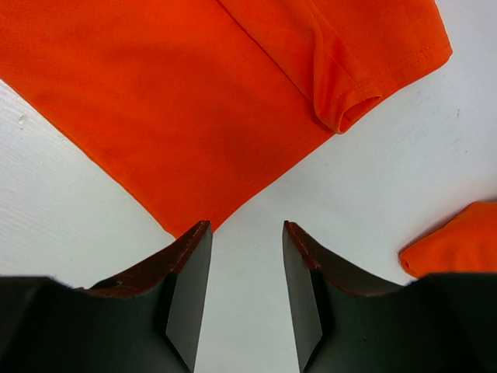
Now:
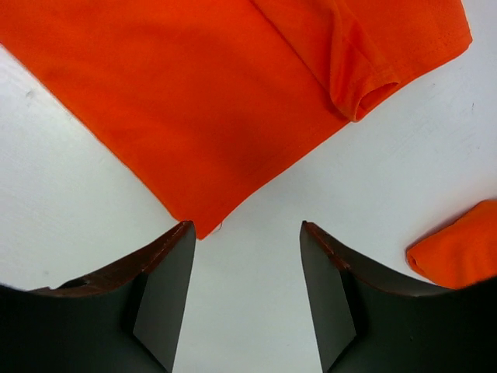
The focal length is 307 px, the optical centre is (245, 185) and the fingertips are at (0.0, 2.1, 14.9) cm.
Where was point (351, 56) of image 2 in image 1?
[333, 72]
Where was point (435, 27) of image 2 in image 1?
[415, 41]
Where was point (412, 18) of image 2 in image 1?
[393, 32]
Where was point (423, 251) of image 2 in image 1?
[415, 254]
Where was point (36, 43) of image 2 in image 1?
[25, 68]
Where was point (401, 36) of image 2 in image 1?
[383, 50]
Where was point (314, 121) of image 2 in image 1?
[301, 133]
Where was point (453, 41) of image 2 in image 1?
[433, 53]
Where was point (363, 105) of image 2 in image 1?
[348, 117]
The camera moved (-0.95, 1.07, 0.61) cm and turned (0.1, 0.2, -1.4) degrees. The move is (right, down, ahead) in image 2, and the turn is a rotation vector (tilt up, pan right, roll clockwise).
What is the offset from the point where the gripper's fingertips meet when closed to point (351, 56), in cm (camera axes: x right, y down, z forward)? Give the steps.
In image 1: (333, 72)
Lens distortion: small
With the camera's turn undone = (333, 72) rotated by (-0.1, -0.2, 1.4) degrees = (335, 75)
Parallax in y = 75 - 56 = 19 px
Pixels from centre = 75 - 185 = -110 px
Depth = (focal length × move down - pixels from centre × move ahead) / parallax = (307 × 1.07 - (-110) × 0.61) / 19 = (328.49 - (-67.1)) / 19 = 395.59 / 19 = 20.8 cm
Right of the camera = (x - centre x) × depth / focal length = (351 - 245) × 20.8 / 307 = 7.2 cm
Down from the camera = (y - centre y) × depth / focal length = (56 - 185) × 20.8 / 307 = -8.7 cm
Offset = (right, down, depth) - fingertips = (7.2, -8.7, 20.8) - (0.0, 2.1, 14.9) = (7.2, -10.8, 5.9) cm
Would the fingertips close on that exact spot? no
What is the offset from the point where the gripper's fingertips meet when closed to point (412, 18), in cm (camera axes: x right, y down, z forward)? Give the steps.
In image 1: (393, 32)
Lens distortion: small
With the camera's turn undone = (393, 32) rotated by (-0.1, -0.2, 1.4) degrees = (395, 37)
Parallax in y = 37 - 18 = 19 px
Pixels from centre = 37 - 185 = -148 px
Depth = (focal length × move down - pixels from centre × move ahead) / parallax = (307 × 1.07 - (-148) × 0.61) / 19 = (328.49 - (-90.28)) / 19 = 418.77 / 19 = 22.0 cm
Right of the camera ≈ 12.2 cm
Down from the camera ≈ -12.1 cm
Offset = (right, down, depth) - fingertips = (12.2, -12.1, 22.0) - (0.0, 2.1, 14.9) = (12.2, -14.2, 7.1) cm
Would the fingertips close on that exact spot? no
